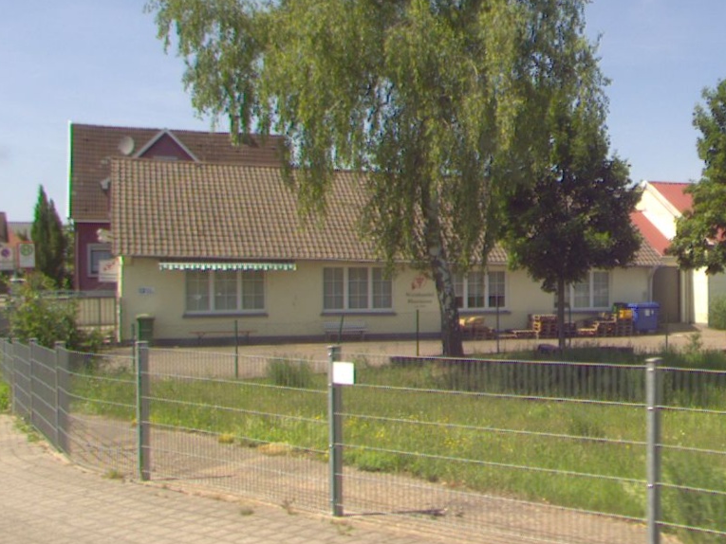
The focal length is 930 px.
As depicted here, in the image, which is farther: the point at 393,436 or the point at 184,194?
the point at 184,194

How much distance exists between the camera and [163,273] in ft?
111

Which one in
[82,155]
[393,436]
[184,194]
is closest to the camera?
[393,436]

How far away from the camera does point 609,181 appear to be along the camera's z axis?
2637cm

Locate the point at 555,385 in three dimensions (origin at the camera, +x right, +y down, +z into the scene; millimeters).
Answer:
(3893, 2228, 18649)

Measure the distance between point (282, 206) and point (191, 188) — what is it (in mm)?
3389

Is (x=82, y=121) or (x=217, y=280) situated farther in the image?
(x=82, y=121)

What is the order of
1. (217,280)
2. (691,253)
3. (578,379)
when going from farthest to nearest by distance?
(217,280)
(691,253)
(578,379)

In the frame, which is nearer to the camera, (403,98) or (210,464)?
(210,464)

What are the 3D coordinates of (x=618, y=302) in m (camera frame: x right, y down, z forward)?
(10.53, 1.22, 37.60)

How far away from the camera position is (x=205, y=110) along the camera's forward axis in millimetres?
20908

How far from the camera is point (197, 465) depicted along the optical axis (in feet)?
29.8

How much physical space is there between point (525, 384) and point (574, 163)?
881 centimetres

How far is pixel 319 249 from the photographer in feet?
114

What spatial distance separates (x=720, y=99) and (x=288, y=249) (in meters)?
15.9

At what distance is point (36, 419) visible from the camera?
1270cm

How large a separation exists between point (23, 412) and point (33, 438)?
2.62 metres

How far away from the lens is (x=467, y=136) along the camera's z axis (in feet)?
54.9

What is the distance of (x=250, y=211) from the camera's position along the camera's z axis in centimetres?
3647

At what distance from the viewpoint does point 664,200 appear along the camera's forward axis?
42499mm

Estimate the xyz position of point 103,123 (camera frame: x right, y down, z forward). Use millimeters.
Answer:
(-14365, -8191, 58567)

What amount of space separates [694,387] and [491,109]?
22.1ft

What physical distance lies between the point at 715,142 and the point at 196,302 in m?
18.3
